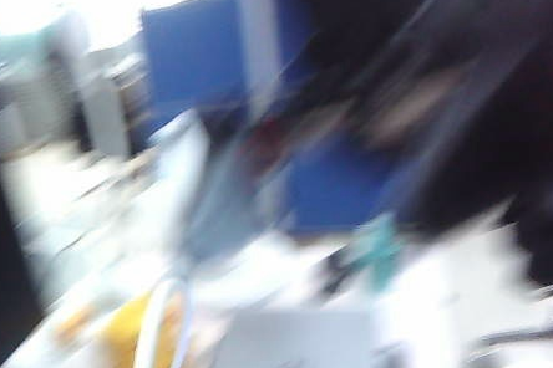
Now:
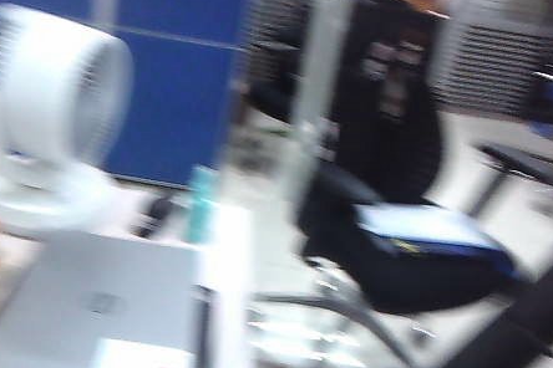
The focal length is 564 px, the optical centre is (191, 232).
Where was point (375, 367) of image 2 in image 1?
out of view
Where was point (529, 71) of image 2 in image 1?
out of view
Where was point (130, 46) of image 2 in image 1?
hidden
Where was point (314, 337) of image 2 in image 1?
out of view
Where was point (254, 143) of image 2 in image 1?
hidden
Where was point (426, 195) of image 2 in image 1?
out of view
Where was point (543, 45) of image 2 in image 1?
out of view
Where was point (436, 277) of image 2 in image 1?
out of view
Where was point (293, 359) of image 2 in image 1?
out of view
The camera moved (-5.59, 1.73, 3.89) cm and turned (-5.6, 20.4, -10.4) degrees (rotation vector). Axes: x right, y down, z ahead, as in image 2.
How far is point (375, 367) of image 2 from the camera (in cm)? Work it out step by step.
Same point in image 1: out of view, so can't triangulate
Depth: about 190.4 cm
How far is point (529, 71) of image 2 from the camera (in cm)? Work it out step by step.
Same point in image 1: out of view, so can't triangulate
Depth: about 434.0 cm
